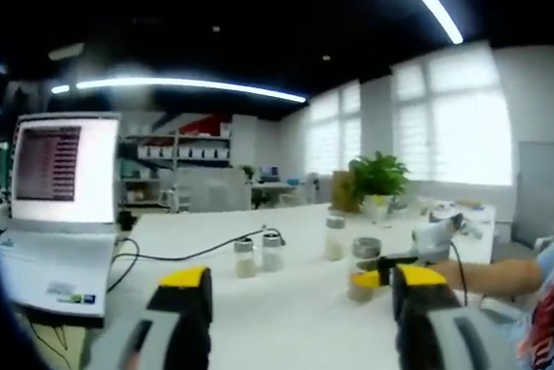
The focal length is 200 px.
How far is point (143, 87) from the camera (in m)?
3.375
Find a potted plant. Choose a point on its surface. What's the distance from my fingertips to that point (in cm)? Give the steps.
Where the fingertips would meet: at (299, 258), depth ≈ 12.4 cm
Potted plant: at (378, 177), depth ≈ 103.6 cm
Forward = object depth - fingertip depth = 103.6 - 12.4 = 91.2 cm
Right of the fingertips ≈ 40.9 cm
Down from the fingertips ≈ -6.7 cm
Straight-line distance = √(forward² + right² + down²) = √(91.2² + 40.9² + (-6.7)²) = 100.2 cm
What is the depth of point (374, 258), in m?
0.332
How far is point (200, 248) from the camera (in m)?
0.558
